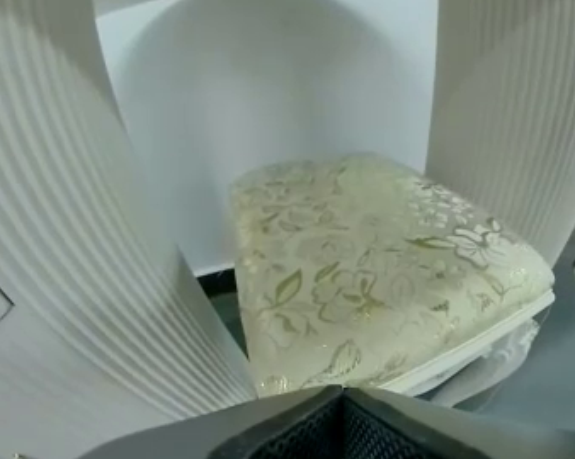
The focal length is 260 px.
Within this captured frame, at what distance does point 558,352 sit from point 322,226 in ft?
2.423

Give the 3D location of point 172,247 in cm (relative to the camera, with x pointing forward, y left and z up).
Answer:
(32.2, 14.6, -2.0)

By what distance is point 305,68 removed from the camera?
0.499 m

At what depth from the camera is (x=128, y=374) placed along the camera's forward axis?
206 millimetres

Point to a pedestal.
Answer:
(14, 172)

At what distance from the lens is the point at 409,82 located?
528 mm

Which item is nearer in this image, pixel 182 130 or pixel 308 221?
pixel 308 221

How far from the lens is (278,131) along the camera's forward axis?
562 millimetres

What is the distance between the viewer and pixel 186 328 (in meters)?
0.295

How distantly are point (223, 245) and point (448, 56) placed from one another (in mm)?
630

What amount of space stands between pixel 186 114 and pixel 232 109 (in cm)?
9.4

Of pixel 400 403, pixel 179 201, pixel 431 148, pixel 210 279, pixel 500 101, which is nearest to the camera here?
pixel 400 403

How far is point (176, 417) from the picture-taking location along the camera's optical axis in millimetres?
253

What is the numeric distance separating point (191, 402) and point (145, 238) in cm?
20.6

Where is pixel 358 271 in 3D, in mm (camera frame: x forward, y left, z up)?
(159, -45, -27)

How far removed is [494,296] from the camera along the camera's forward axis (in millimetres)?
131

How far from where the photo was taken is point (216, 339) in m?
0.377

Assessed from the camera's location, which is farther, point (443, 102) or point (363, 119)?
point (363, 119)

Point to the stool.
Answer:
(371, 266)
